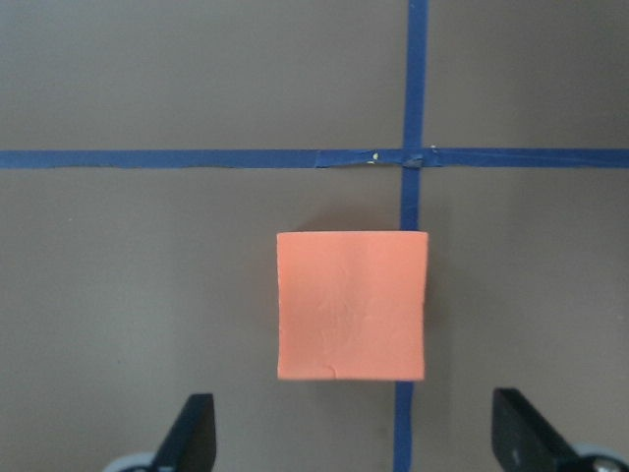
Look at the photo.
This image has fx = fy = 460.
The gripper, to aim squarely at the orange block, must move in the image up.
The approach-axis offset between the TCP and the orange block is 0.024 meters.
